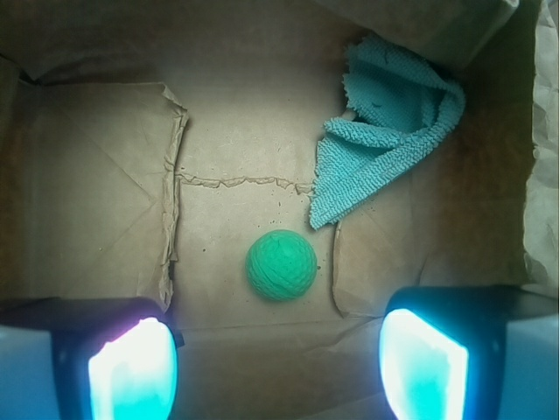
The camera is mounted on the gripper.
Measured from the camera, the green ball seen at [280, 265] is 15.6 cm away.
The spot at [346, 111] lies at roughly 18.0 cm from the camera.
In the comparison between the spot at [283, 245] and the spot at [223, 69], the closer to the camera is the spot at [283, 245].
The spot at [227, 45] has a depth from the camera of 17.8 cm.
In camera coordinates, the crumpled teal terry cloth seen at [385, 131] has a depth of 16.3 cm.
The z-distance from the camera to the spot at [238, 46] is 18.0 cm.
